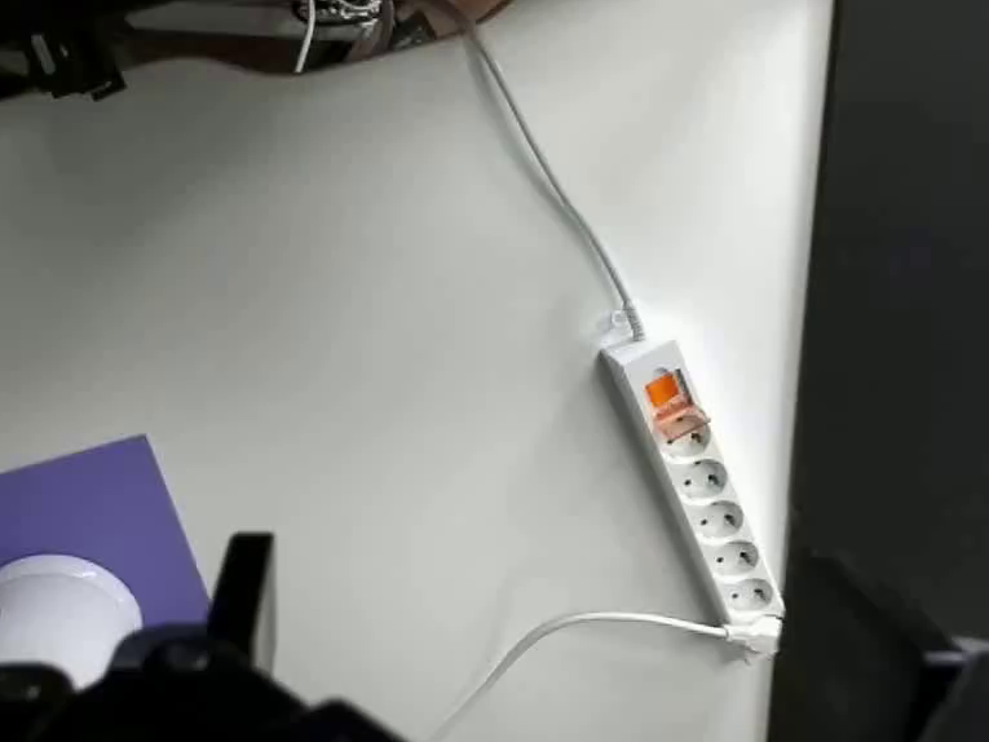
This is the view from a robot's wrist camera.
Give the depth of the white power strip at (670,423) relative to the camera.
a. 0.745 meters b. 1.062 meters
a

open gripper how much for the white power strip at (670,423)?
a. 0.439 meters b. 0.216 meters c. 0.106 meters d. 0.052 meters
d

